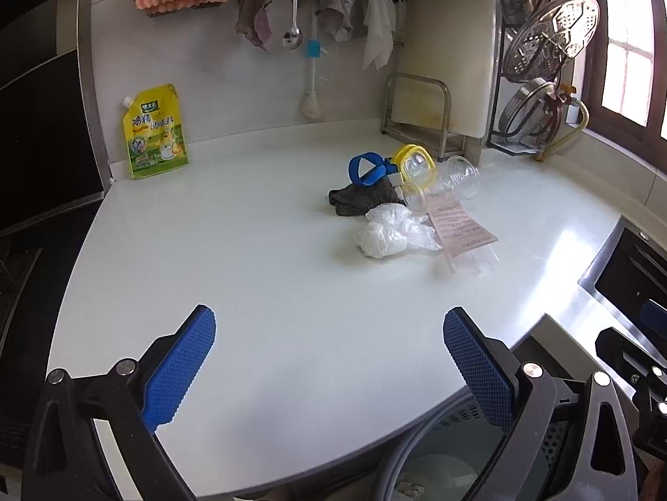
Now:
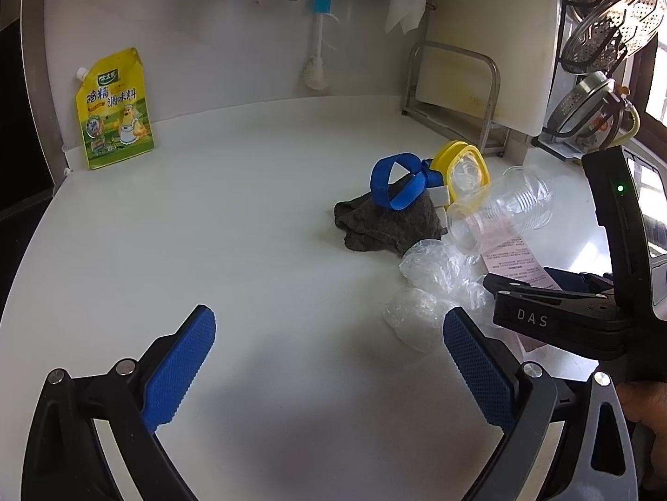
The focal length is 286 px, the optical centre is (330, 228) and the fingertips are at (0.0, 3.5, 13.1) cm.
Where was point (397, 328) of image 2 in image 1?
[361, 245]
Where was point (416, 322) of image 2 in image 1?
[370, 238]
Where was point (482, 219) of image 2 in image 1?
[430, 194]
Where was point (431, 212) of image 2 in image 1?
[390, 189]
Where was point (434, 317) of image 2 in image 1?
[381, 235]
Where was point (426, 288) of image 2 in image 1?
[378, 221]
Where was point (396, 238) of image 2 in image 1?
[368, 205]
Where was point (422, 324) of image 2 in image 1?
[374, 239]
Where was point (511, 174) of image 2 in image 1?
[450, 163]
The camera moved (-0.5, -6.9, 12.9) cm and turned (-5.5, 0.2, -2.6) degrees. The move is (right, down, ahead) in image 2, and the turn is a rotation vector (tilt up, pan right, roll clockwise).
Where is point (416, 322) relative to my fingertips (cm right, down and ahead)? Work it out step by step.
Match in image 1: (370, 238)
Lens distortion: small
Corrected for the turn = (370, 238) rotated by (5.5, -0.2, 2.6) degrees = (369, 212)
Shift in y = 212 - 322 = -110 px
Pixels from centre = 212 - 228 = -16 px
Depth = (focal length * move down - pixels from centre * move ahead) / shift = (286 * (-6.9) - (-16) * 12.9) / (-110) = (-1973.4 - (-206.4)) / (-110) = -1767 / (-110) = 16.1 cm
Right of the camera ≈ 5.2 cm
Down from the camera ≈ 5.7 cm
Offset = (right, down, depth) - fingertips = (5.2, 5.7, 16.1) - (0.0, 3.5, 13.1) = (5.2, 2.2, 3.0) cm
Between the fingers? no
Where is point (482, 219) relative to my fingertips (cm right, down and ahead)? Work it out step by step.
Match in image 1: (430, 194)
Lens distortion: too large to triangulate
Depth ≈ 21.3 cm
Right of the camera ≈ 12.6 cm
Down from the camera ≈ -0.8 cm
Offset = (right, down, depth) - fingertips = (12.6, -0.8, 21.3) - (0.0, 3.5, 13.1) = (12.6, -4.3, 8.2) cm
Between the fingers? no
